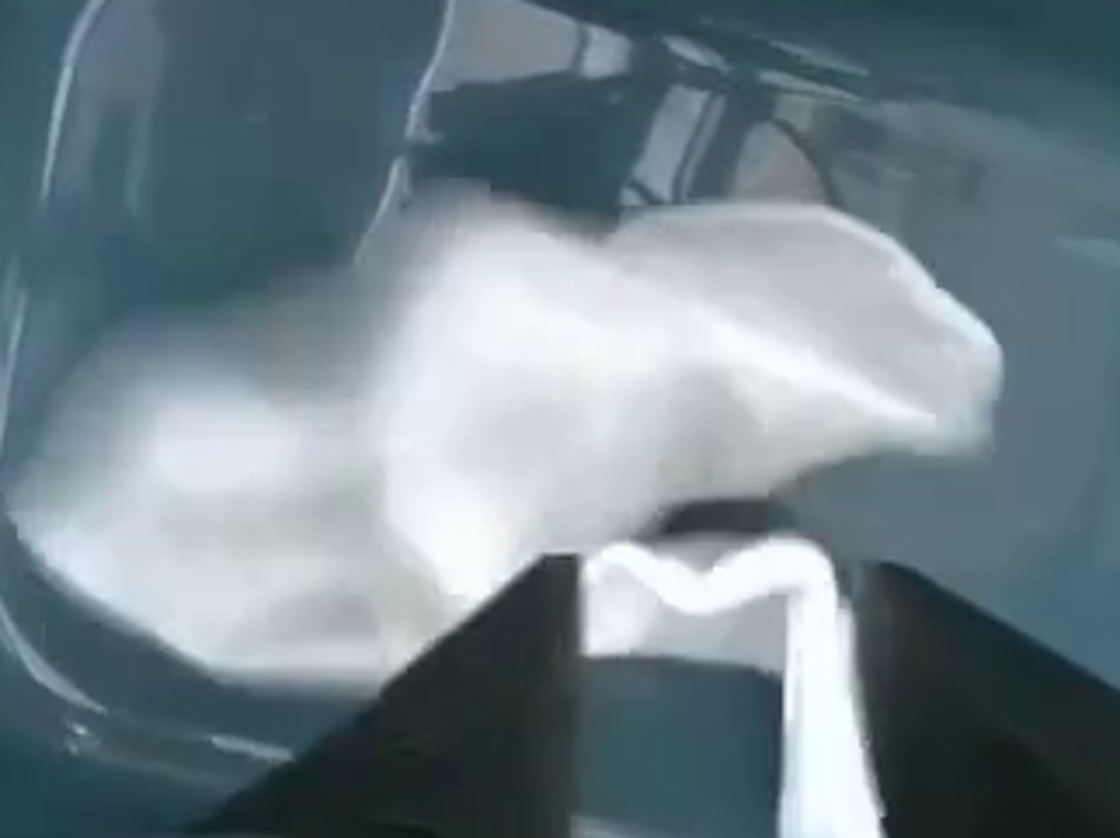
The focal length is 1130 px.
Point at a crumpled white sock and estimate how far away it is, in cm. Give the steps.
Position in the image: (499, 415)
Opposite edges: (55, 580), (899, 246)
Size in the image = sqrt((899 - 55)^2 + (580 - 246)^2) = 908 px
Physical size: about 14.7 cm
Distance from the camera = focal length * physical size / size in the image = 1130 * 14.7 / 908 = 18.3 cm
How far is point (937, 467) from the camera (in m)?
0.195
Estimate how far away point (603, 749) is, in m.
0.199
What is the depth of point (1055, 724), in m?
0.071
